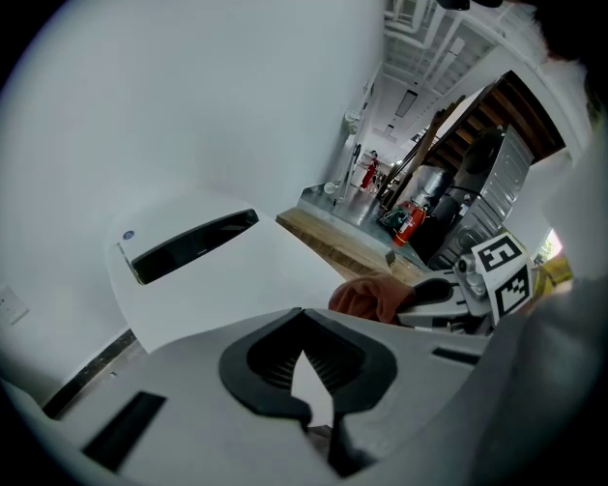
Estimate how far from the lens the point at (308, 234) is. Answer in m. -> 1.070 meters
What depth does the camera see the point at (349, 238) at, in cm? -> 123.6 centimeters
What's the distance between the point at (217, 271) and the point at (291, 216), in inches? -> 38.5 inches
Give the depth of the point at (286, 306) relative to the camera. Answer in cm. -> 25.0 centimeters
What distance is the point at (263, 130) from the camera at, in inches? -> 19.2 inches
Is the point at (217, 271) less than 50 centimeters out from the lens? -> Yes
